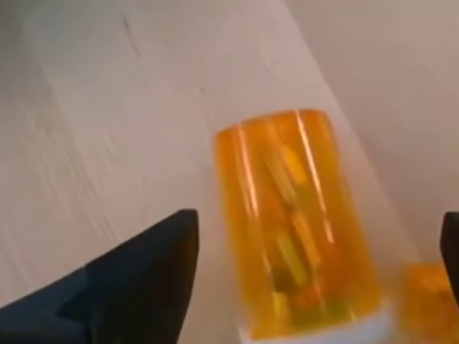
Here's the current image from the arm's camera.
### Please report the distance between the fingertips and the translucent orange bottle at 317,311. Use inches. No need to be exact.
1 in

